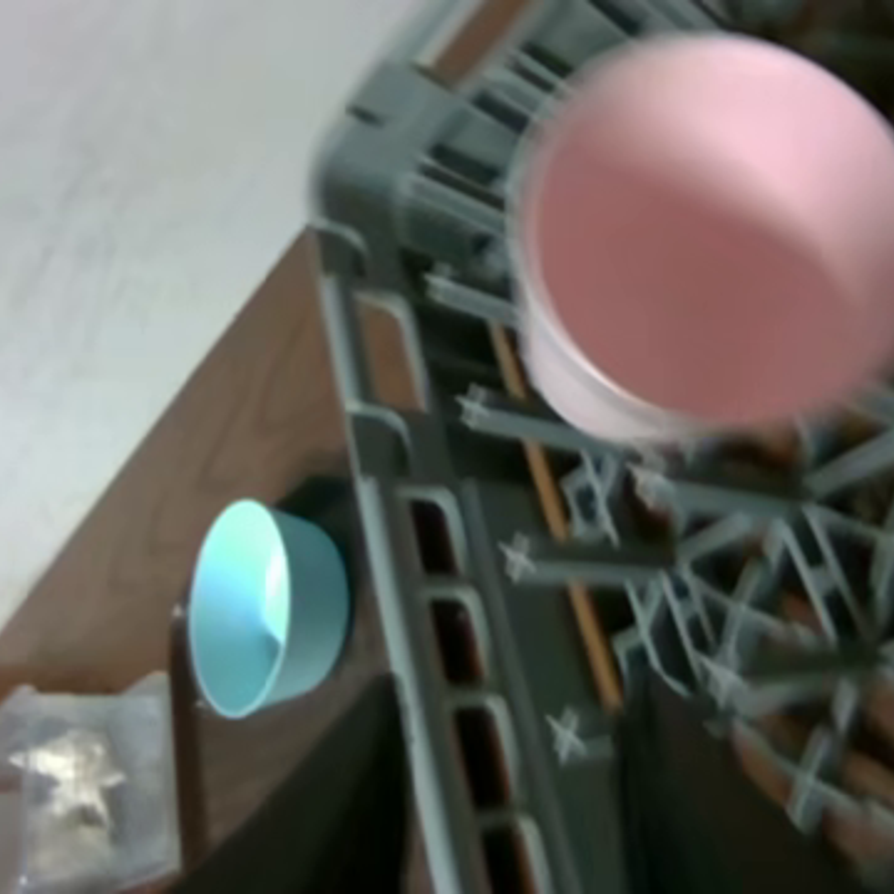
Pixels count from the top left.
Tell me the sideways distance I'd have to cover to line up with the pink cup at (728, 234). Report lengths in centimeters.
right by 4.6
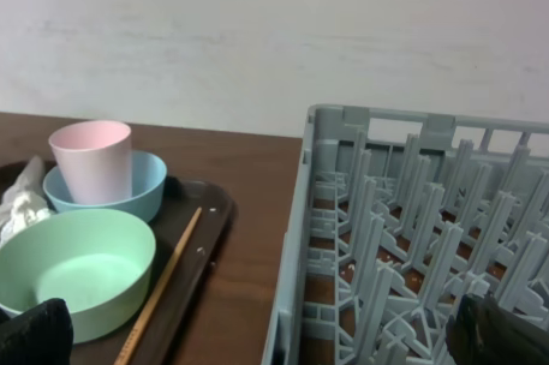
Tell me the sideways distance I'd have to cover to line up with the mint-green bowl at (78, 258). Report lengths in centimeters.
left by 15.5
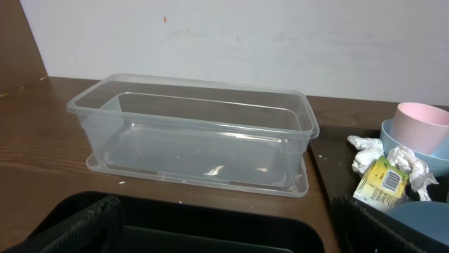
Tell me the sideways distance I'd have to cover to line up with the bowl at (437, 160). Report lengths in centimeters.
right by 29.9
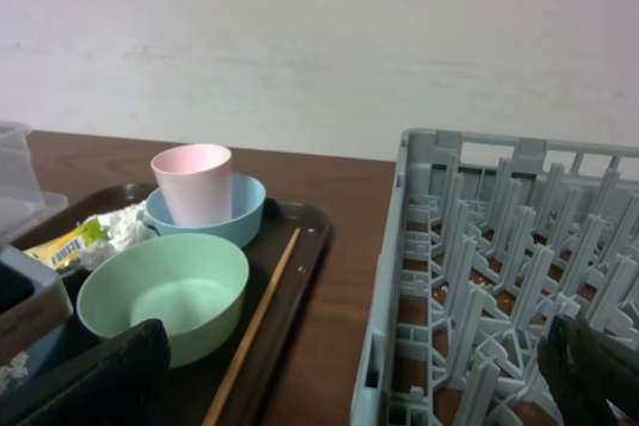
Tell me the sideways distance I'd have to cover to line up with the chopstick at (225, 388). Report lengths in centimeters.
left by 8.4
